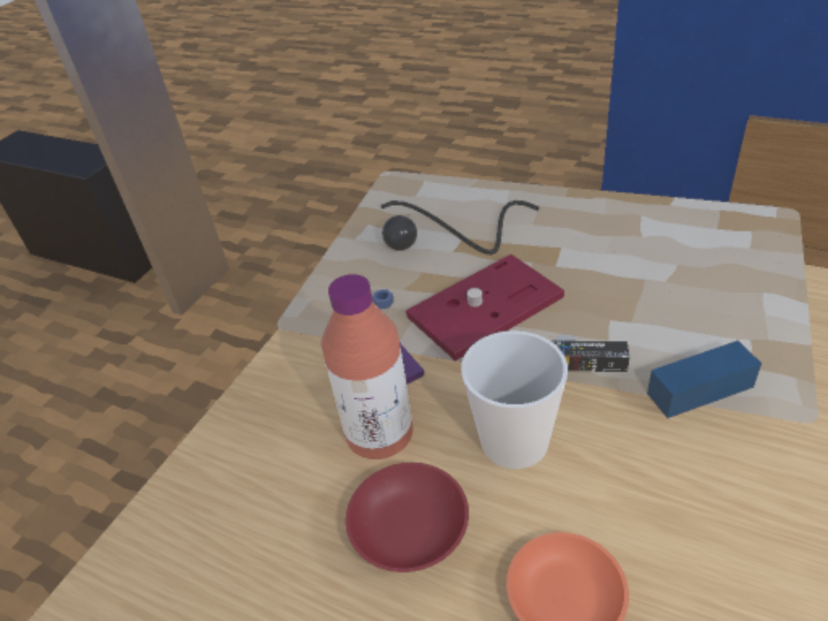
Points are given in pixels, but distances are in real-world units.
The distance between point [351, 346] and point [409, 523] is 14.3 centimeters.
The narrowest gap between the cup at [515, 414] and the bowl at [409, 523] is 3.9 centimeters.
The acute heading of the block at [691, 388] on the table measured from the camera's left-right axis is 19°.
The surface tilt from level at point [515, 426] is 82°.
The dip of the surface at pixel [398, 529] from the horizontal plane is 0°.
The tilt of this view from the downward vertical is 49°.
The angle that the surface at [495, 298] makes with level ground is 1°.
